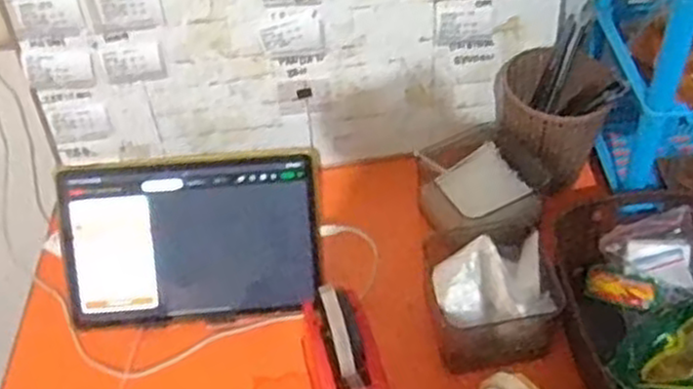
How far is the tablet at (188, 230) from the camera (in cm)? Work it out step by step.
Opposite edges: (61, 250), (319, 228)
Actual size ≈ 26.0 cm
Apparent size = √((319 - 61)² + (250 - 228)²) = 259 px
Focal length ≈ 760 px
Depth = focal length × actual size / apparent size = 760 × 26.0 / 259 = 76.3 cm
